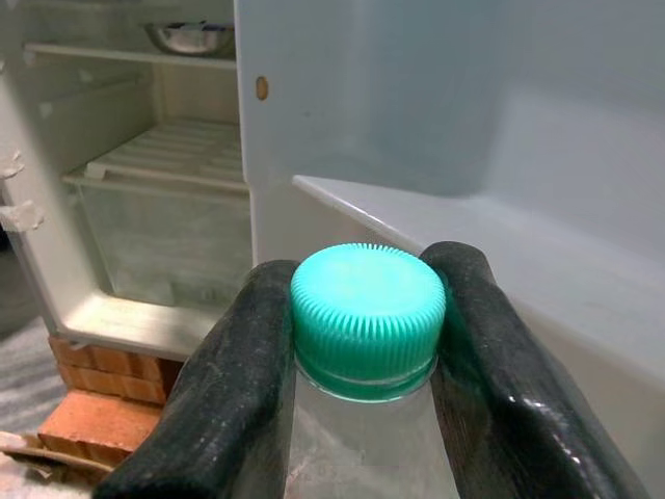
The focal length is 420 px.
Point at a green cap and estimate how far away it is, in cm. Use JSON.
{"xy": [368, 301], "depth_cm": 7.3}
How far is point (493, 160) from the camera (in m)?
0.24
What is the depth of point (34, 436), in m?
0.76
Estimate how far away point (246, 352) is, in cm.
6.1
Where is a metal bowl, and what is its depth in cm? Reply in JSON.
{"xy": [179, 38], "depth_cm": 50.4}
